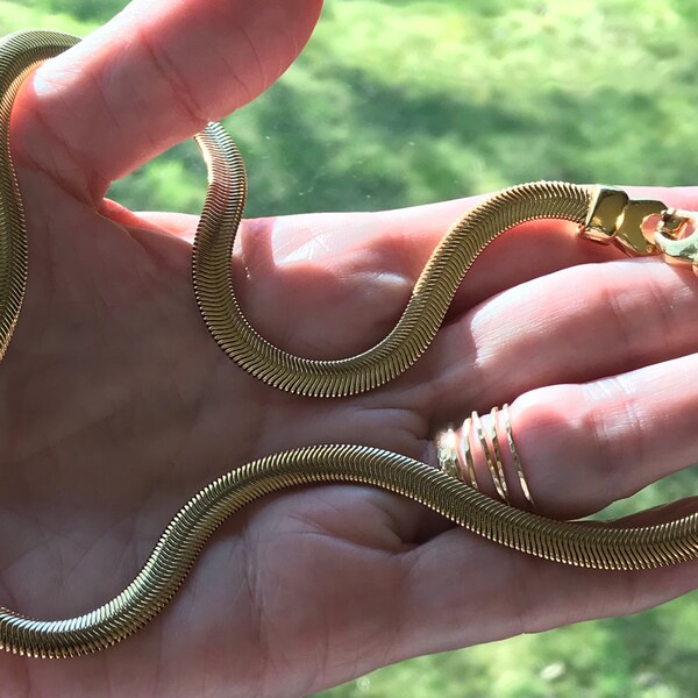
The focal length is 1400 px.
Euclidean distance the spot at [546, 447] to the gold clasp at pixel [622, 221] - 4 cm
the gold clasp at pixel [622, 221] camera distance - 23 cm
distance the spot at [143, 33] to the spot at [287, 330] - 5 cm
